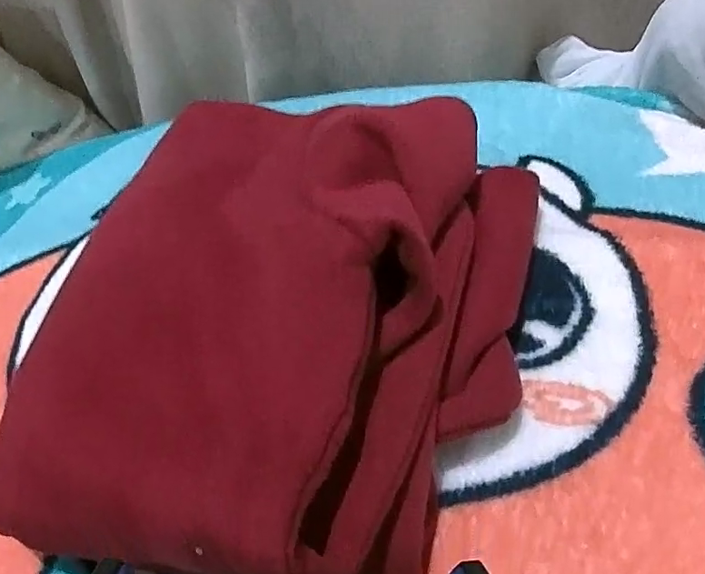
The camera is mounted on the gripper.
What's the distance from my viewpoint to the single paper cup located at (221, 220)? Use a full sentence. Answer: The camera can't see the single paper cup from here.
